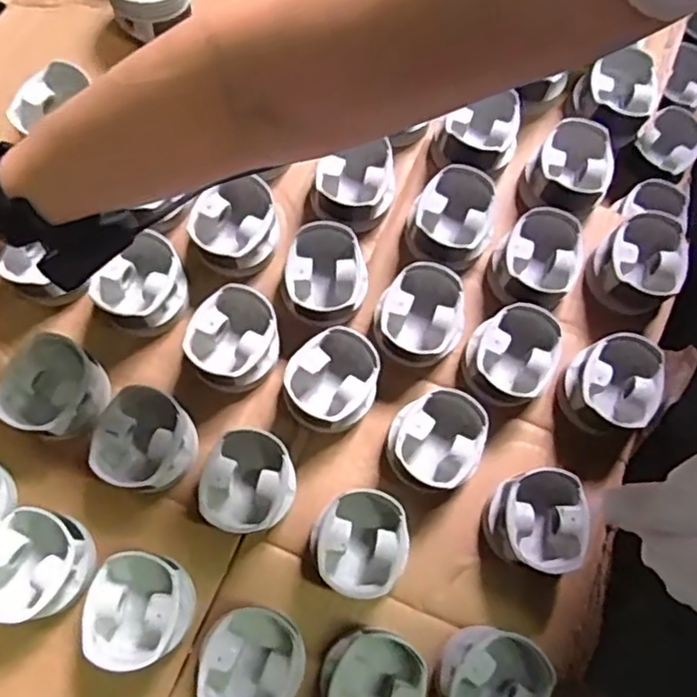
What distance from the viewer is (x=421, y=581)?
489mm

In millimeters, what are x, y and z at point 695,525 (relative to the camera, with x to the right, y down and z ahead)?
(155, 79, 280)

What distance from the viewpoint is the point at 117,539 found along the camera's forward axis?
0.471m

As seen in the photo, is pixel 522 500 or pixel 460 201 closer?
pixel 522 500

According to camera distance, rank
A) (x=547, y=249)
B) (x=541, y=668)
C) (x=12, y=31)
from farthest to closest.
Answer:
(x=12, y=31)
(x=547, y=249)
(x=541, y=668)

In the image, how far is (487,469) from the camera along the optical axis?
517mm

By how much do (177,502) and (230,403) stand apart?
9.1cm

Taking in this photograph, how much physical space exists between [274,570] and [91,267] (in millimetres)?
266

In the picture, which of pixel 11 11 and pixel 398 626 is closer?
pixel 398 626

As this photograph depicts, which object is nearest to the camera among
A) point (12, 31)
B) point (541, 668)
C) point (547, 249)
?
point (541, 668)

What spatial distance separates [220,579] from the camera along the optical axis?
1.562 feet

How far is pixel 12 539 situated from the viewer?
1.441 ft

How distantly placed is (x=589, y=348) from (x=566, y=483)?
0.117m

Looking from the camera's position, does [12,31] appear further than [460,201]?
Yes

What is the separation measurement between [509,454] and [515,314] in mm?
116

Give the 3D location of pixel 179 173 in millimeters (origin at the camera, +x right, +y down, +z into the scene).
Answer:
(-96, -99, 357)

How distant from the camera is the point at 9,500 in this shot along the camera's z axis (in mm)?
469

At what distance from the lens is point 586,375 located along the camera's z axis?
0.511m

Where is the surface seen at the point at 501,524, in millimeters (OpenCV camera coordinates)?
(118, 136, 481)

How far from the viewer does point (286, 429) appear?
51.7cm

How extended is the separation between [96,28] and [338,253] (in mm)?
340

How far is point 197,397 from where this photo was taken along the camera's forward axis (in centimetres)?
51.7

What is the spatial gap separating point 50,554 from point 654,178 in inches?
24.84
